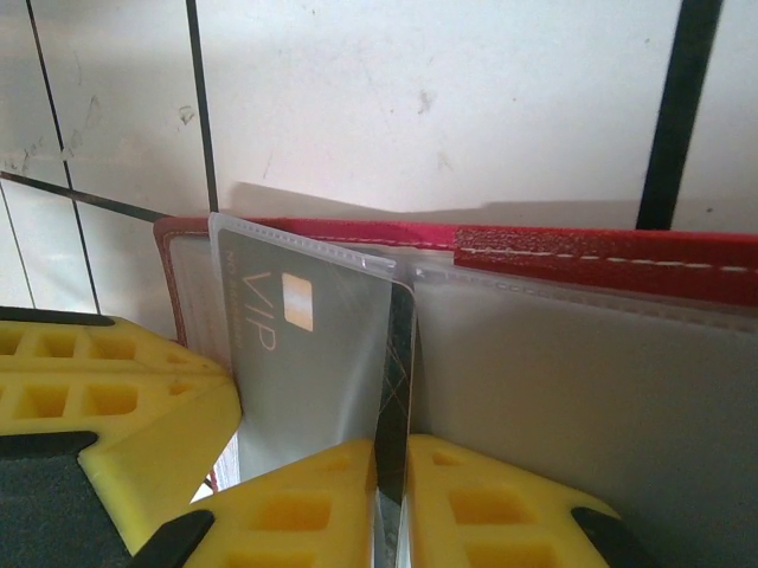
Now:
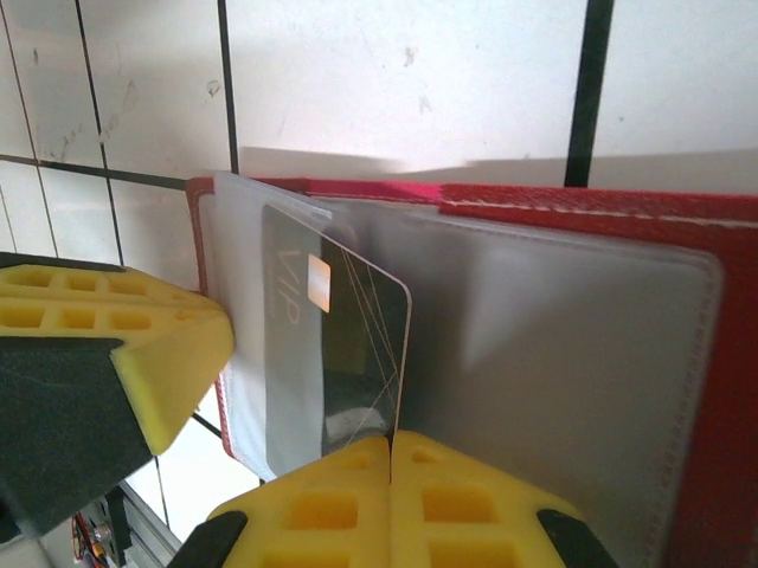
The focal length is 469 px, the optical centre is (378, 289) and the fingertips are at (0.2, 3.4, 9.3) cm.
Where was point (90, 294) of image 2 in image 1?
[65, 361]
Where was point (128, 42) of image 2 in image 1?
[88, 49]
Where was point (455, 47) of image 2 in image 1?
[485, 97]
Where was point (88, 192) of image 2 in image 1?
[54, 213]
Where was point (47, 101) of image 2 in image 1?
[3, 107]
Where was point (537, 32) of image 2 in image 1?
[596, 90]
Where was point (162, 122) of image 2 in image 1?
[130, 145]
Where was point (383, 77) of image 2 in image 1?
[391, 123]
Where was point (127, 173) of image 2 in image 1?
[94, 197]
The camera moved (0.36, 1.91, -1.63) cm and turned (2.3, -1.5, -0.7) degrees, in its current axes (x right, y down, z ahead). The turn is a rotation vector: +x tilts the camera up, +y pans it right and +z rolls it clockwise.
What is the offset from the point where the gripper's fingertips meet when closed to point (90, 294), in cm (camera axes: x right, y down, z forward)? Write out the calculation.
Same point in image 1: (65, 361)
Lens distortion: small
Corrected for the turn = (65, 361) rotated by (-2.3, 1.5, 0.7) degrees = (79, 375)
Disparity in y = 375 - 294 = 81 px
Pixels from centre = 375 - 289 = 86 px
Depth = (focal length * move down - pixels from centre * move ahead) / disparity = (469 * 1.91 - 86 * (-1.63)) / 81 = (895.79 - (-140.18)) / 81 = 1035.97 / 81 = 12.8 cm
Right of the camera = (x - centre x) * depth / focal length = (90 - 378) * 12.8 / 469 = -7.9 cm
Down from the camera = (y - centre y) * depth / focal length = (294 - 289) * 12.8 / 469 = 0.1 cm
Offset = (right, down, depth) - fingertips = (-7.9, 0.1, 12.8) - (0.2, 3.4, 9.3) = (-8.1, -3.3, 3.5) cm
Between the fingers? no
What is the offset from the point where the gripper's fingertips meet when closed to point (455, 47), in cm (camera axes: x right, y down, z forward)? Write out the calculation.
Same point in image 1: (485, 97)
Lens distortion: small
Corrected for the turn = (485, 97) rotated by (-2.3, 1.5, 0.7) degrees = (498, 119)
Disparity in y = 119 - 47 = 72 px
Pixels from centre = 119 - 289 = -170 px
Depth = (focal length * move down - pixels from centre * move ahead) / disparity = (469 * 1.91 - (-170) * (-1.63)) / 72 = (895.79 - 277.1) / 72 = 618.69 / 72 = 8.6 cm
Right of the camera = (x - centre x) * depth / focal length = (455 - 378) * 8.6 / 469 = 1.4 cm
Down from the camera = (y - centre y) * depth / focal length = (47 - 289) * 8.6 / 469 = -4.4 cm
Offset = (right, down, depth) - fingertips = (1.4, -4.4, 8.6) - (0.2, 3.4, 9.3) = (1.2, -7.8, -0.7) cm
Between the fingers? no
